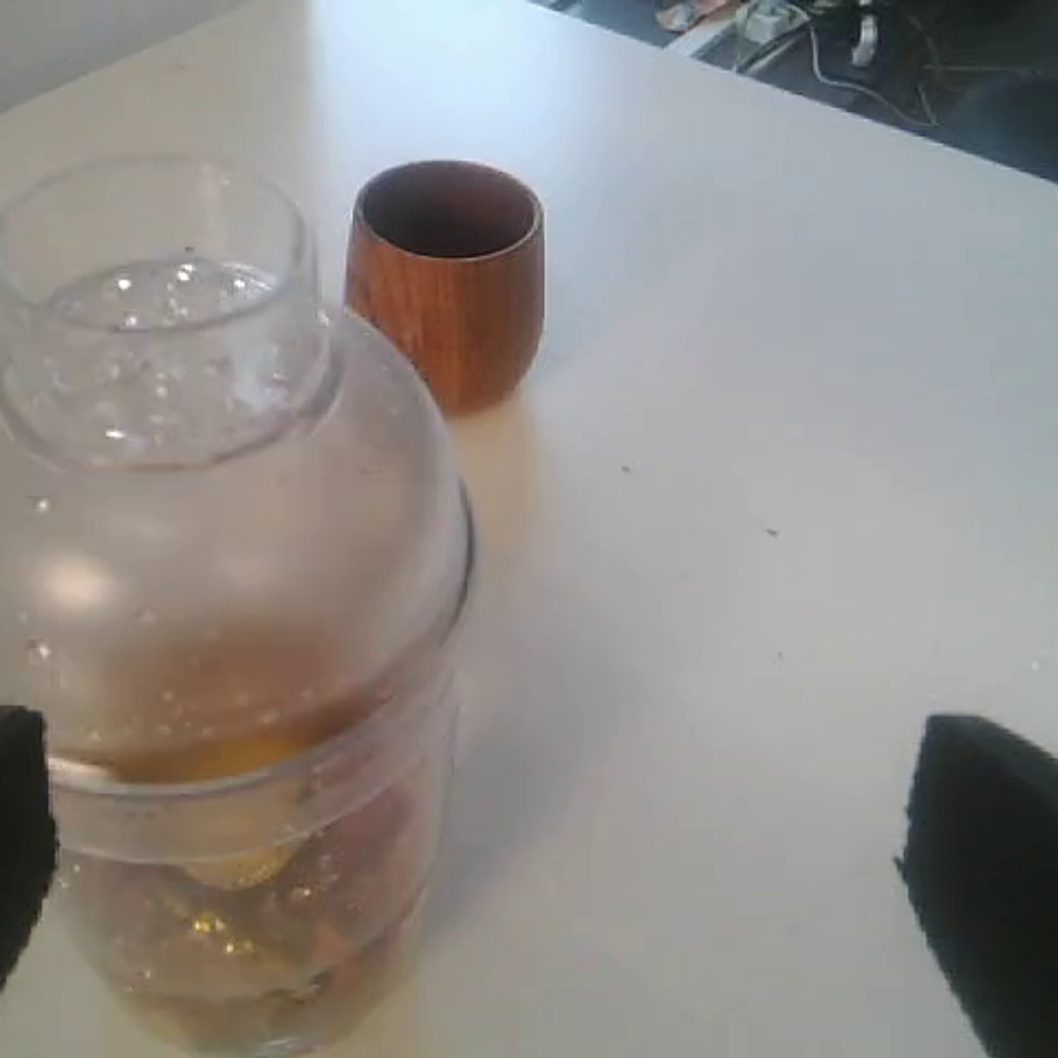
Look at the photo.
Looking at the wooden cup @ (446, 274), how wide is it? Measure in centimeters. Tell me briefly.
The estimated width of the wooden cup @ (446, 274) is 7.1 centimetres.

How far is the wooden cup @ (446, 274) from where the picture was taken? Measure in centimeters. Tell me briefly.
In camera coordinates, the wooden cup @ (446, 274) has a depth of 36.4 centimetres.

